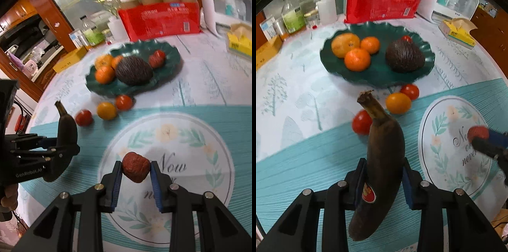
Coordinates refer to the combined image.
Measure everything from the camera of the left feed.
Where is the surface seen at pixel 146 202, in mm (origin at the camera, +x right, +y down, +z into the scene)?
(25, 100, 130)

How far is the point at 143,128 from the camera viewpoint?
0.601 feet

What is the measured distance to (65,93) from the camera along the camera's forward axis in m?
0.348

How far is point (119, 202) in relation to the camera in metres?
0.141

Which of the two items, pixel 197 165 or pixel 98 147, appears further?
pixel 98 147

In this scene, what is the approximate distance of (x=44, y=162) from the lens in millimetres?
103

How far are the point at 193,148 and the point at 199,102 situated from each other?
8.4 centimetres

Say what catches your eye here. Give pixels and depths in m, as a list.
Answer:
- wrinkled red fruit (135, 167): 0.103 m

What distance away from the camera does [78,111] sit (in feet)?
0.877

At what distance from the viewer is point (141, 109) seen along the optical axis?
20.2 centimetres

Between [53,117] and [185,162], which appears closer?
[185,162]

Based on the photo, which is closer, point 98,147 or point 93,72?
point 98,147

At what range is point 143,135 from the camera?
0.178 metres

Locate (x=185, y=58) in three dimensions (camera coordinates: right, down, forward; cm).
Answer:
(14.3, -17.2, 23.1)

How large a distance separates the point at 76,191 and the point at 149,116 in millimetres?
184

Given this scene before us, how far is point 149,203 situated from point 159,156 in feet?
0.218

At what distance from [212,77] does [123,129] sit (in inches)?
8.16

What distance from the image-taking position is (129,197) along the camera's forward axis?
0.462 feet
